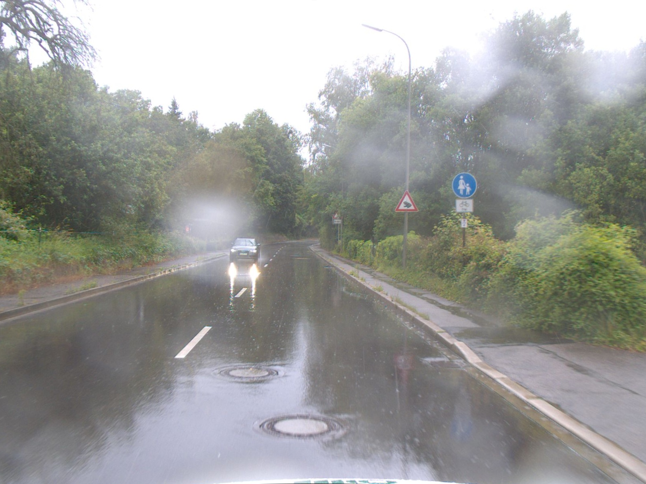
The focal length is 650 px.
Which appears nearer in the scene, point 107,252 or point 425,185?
point 107,252

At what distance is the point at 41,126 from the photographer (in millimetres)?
23799

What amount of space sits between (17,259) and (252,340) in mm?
9359

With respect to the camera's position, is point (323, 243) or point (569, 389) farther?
point (323, 243)

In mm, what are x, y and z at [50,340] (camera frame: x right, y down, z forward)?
(-7927, 2733, 18848)

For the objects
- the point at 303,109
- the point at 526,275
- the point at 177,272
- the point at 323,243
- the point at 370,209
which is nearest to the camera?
the point at 526,275

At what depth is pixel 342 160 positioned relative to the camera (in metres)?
49.4

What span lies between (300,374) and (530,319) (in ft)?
15.9

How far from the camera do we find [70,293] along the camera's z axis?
1563 centimetres

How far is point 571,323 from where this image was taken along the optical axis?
986cm

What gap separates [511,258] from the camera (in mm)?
12517

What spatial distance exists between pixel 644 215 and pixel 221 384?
2856 cm

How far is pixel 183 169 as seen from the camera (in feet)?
161

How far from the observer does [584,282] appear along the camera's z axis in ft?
31.2

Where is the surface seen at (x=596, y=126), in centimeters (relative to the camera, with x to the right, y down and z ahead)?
(1399, -561, 3352)

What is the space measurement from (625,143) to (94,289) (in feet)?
78.5

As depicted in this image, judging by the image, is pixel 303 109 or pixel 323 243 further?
pixel 323 243

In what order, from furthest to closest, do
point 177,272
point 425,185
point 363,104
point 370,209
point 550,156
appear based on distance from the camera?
point 363,104
point 370,209
point 425,185
point 550,156
point 177,272

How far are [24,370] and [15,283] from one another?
8007mm

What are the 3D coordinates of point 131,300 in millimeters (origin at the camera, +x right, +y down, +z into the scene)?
(-7949, 2311, 26975)

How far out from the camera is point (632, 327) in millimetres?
8920

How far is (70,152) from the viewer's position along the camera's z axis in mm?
23051

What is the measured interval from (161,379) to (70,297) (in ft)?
29.5
